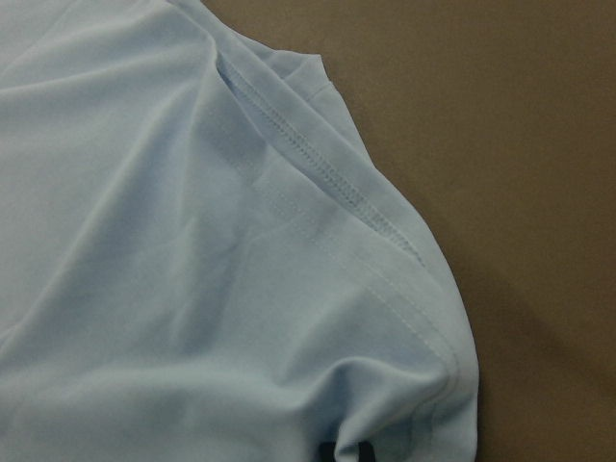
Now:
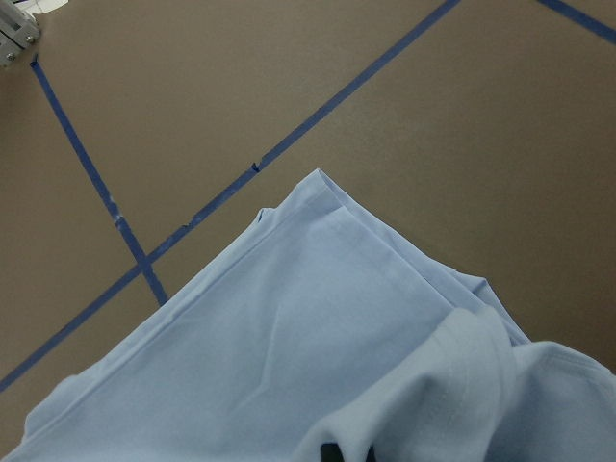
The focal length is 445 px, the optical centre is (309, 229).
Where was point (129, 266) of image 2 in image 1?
out of view
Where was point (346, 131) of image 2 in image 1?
out of view
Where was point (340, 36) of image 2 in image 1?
out of view
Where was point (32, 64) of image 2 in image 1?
out of view
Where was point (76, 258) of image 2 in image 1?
out of view
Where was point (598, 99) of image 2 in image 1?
out of view
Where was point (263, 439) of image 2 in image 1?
out of view
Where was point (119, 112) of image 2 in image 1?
out of view
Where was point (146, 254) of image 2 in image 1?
out of view
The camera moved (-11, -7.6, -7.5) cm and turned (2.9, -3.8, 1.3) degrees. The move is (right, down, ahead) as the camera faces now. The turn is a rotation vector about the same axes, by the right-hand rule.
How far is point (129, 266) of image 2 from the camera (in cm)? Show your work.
Match in image 1: out of view, so can't triangulate
Depth by eye ~ 39.2 cm
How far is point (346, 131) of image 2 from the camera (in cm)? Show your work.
Match in image 1: out of view, so can't triangulate
Depth by eye ~ 37.1 cm
